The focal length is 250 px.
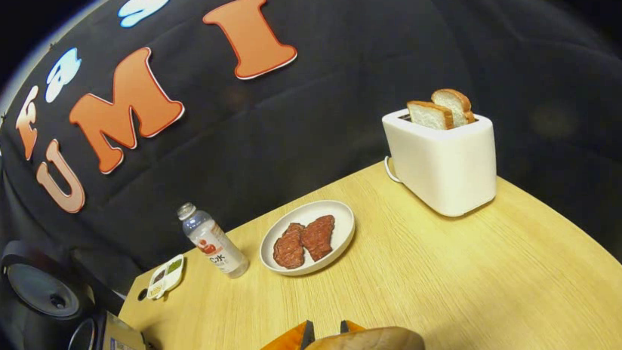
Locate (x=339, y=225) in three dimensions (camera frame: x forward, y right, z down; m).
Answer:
(0.436, 0.052, 0.106)

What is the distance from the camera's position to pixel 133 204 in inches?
23.58

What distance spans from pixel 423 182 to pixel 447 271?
16.2 cm

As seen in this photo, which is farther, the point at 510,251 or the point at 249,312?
the point at 249,312

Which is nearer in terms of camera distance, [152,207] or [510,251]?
[510,251]

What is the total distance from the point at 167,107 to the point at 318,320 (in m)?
0.63

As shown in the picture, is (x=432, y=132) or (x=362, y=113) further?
(x=362, y=113)

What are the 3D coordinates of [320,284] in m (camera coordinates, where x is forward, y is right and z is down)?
(0.329, 0.013, 0.186)

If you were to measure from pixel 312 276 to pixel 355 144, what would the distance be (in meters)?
0.41

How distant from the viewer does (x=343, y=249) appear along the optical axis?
0.36 meters

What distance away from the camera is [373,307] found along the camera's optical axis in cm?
25.4

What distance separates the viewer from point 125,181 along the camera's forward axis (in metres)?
0.57

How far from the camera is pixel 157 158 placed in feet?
1.88

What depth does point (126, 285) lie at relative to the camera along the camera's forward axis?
639 mm

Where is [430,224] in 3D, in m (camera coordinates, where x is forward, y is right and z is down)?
(0.343, 0.190, 0.083)

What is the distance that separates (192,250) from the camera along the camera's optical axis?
64.3 cm

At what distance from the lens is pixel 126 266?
2.079 ft

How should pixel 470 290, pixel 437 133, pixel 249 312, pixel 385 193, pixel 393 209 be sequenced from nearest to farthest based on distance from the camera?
pixel 470 290 < pixel 437 133 < pixel 249 312 < pixel 393 209 < pixel 385 193

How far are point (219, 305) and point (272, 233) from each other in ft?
0.67

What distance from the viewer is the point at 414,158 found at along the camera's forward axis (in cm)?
35.2

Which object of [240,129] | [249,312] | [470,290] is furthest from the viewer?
[240,129]

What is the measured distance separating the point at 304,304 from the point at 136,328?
54.3cm

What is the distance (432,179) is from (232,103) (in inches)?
19.13
